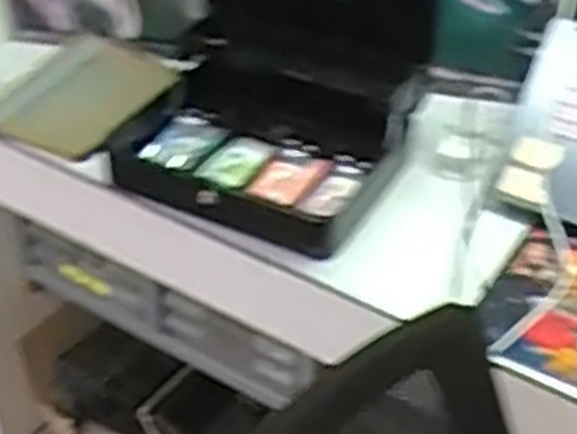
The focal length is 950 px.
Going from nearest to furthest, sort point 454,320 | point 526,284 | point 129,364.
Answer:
point 454,320 < point 526,284 < point 129,364

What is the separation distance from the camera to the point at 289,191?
3.551 ft

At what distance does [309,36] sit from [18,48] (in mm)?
367

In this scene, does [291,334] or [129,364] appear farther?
[129,364]

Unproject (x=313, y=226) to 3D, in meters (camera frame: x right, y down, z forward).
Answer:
(0.026, 0.010, 1.006)

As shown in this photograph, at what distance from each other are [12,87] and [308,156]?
371mm

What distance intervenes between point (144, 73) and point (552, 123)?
0.489 meters

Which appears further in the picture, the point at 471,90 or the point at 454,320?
the point at 471,90

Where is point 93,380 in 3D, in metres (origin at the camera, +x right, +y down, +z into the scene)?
(-0.344, 0.287, 1.691)

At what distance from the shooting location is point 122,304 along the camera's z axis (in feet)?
4.781

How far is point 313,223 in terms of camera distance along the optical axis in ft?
3.288

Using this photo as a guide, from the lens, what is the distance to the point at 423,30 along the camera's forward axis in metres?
1.142

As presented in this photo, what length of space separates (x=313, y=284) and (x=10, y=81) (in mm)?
464

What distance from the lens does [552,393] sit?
2.898 feet

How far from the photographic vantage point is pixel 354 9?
3.565ft

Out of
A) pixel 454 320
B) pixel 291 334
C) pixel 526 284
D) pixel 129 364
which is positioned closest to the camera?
pixel 454 320

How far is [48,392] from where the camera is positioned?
67.11 inches

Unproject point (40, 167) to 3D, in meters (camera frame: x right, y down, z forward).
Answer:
(-0.292, -0.058, 1.129)

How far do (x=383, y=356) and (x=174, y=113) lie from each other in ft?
2.027

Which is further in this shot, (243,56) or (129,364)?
(129,364)

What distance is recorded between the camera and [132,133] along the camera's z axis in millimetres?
1118

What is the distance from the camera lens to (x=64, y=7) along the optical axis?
125.8 centimetres

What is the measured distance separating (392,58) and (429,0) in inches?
3.65
